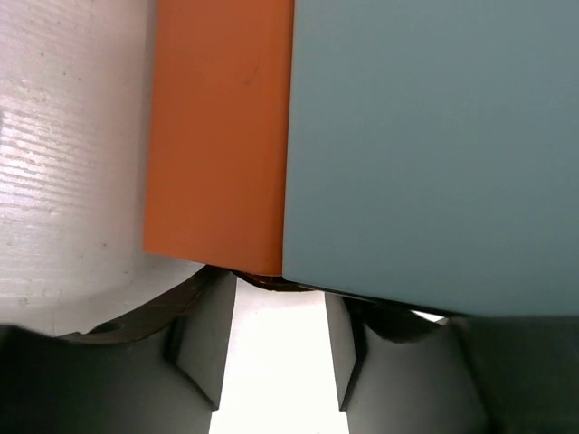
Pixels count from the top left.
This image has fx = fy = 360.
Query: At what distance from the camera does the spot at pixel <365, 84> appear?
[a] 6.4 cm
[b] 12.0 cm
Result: [a] 6.4 cm
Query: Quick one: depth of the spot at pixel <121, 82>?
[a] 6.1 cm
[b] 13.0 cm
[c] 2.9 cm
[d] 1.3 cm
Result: [b] 13.0 cm
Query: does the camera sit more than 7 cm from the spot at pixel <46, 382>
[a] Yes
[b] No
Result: [b] No
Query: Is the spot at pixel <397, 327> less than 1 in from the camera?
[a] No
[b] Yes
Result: [a] No
